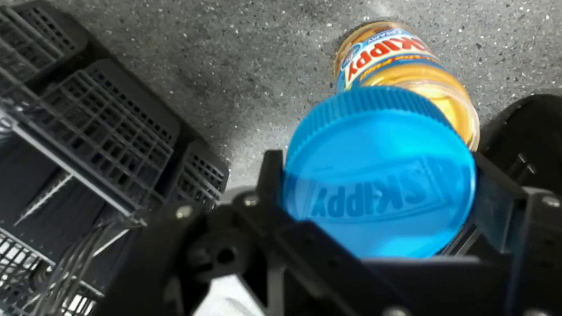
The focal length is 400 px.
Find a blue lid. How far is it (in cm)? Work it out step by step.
Position in the image: (380, 182)
Endpoints: (301, 122), (463, 222)
Size in pixels = sqrt((463 - 301)**2 + (222 - 122)**2) = 190 px
Physical size ~ 7.3 cm
Distance from the camera = focal length * physical size / size in pixels = 400 * 7.3 / 190 = 15.4 cm
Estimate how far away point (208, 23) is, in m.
0.308
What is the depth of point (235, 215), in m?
0.114
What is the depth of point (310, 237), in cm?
9.5
